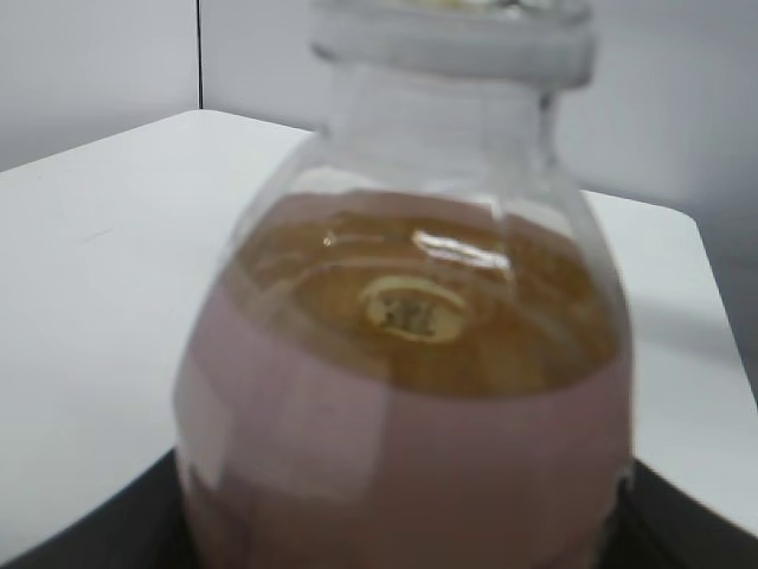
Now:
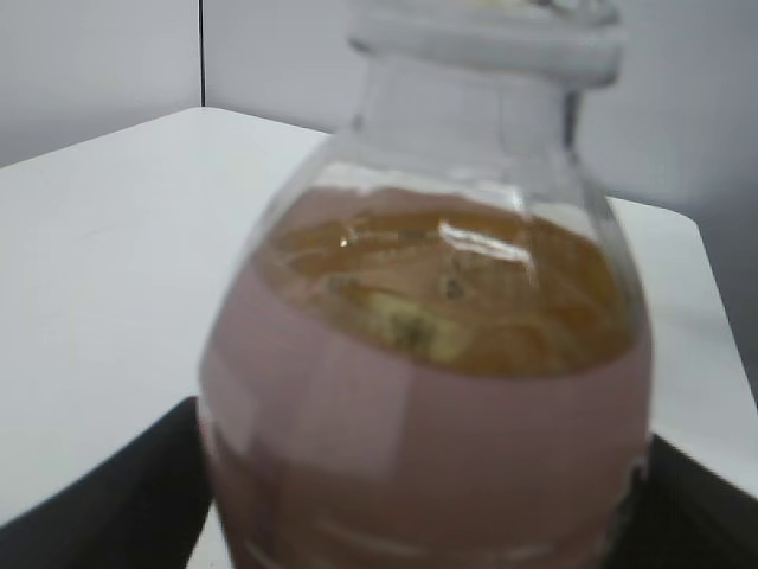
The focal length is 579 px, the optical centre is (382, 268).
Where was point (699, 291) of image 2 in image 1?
[697, 289]
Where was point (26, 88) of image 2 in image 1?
[24, 91]
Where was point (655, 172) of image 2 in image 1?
[653, 171]
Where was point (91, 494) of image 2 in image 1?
on the gripper
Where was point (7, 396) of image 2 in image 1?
[9, 401]
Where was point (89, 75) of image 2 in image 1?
[86, 78]
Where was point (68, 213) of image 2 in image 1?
[67, 217]
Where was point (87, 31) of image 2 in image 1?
[84, 34]
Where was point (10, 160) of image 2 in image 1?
[8, 164]
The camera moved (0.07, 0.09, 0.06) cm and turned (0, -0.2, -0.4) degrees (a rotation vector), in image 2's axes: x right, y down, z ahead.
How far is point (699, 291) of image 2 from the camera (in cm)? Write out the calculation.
In image 1: (697, 289)
Lens distortion: small
Corrected for the turn = (697, 289) rotated by (0, 0.2, 0.4) degrees = (699, 291)
Shift in x = 699 - 699 = 0 px, too small to triangulate
Depth by eye ~ 36.2 cm
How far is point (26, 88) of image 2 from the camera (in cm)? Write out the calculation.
In image 1: (24, 91)
Lens distortion: small
Corrected for the turn = (24, 91) rotated by (0, 0.2, 0.4) degrees = (28, 89)
Shift in x = 28 - 26 = 2 px, too small to triangulate
Depth by eye ~ 45.3 cm
